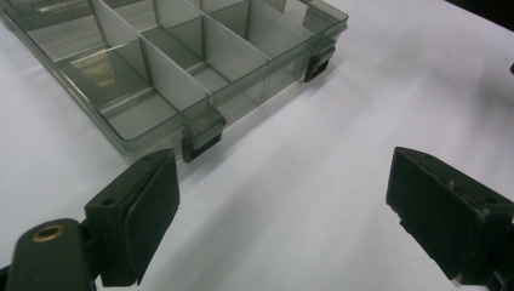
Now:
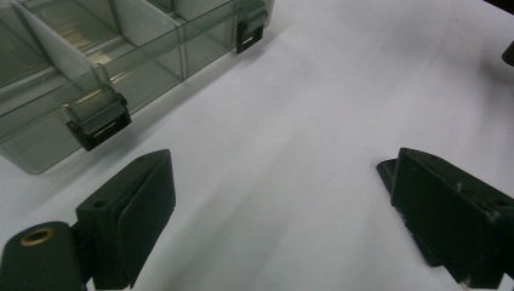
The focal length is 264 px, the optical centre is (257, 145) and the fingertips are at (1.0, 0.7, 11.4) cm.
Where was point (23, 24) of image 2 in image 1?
[142, 54]
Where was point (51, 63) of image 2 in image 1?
[151, 84]
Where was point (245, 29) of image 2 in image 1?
[316, 63]
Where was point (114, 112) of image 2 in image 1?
[216, 131]
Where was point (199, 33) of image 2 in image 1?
[282, 66]
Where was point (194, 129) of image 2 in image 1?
[270, 148]
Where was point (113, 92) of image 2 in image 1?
[219, 115]
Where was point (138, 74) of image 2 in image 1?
[234, 101]
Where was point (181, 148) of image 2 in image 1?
[259, 163]
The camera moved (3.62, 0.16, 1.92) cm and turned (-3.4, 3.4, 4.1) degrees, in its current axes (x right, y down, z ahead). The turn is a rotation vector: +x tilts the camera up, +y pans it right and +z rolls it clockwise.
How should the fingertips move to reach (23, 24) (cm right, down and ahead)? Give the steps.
Match in image 1: (142, 54)
Lens distortion: small
With the camera's turn undone = (142, 54) rotated by (3.4, -3.4, -4.1) degrees = (113, 43)
Shift in x = 113 − 23 = 90 px
Pixels from centre = 113 − 257 = -144 px
Depth = (focal length × move right − pixels from centre × move ahead) ÷ shift = (264 × 3.62 − (-144) × 1.92) ÷ 90 = (955.68 − (-276.48)) ÷ 90 = 1232.16 ÷ 90 = 13.7 cm
Right of the camera = (x − centre x) × depth ÷ focal length = (23 − 257) × 13.7 ÷ 264 = -12.1 cm
Down from the camera = (y − centre y) × depth ÷ focal length = (24 − 145) × 13.7 ÷ 264 = -6.3 cm
Offset = (right, down, depth) − fingertips = (-12.1, -6.3, 13.7) − (1.0, 0.7, 11.4) = (-13.1, -7.0, 2.3) cm
Would the fingertips close on that exact spot? no
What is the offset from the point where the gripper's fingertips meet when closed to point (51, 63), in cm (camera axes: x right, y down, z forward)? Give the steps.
Match in image 1: (151, 84)
Lens distortion: small
With the camera's turn undone = (151, 84) rotated by (3.4, -3.4, -4.1) degrees = (126, 74)
Shift in x = 126 − 51 = 75 px
Pixels from centre = 126 − 257 = -131 px
Depth = (focal length × move right − pixels from centre × move ahead) ÷ shift = (264 × 3.62 − (-131) × 1.92) ÷ 75 = (955.68 − (-251.52)) ÷ 75 = 1207.2 ÷ 75 = 16.1 cm
Right of the camera ≈ -12.7 cm
Down from the camera ≈ -5.1 cm
Offset = (right, down, depth) − fingertips = (-12.7, -5.1, 16.1) − (1.0, 0.7, 11.4) = (-13.7, -5.8, 4.7) cm
Would the fingertips close on that exact spot? no
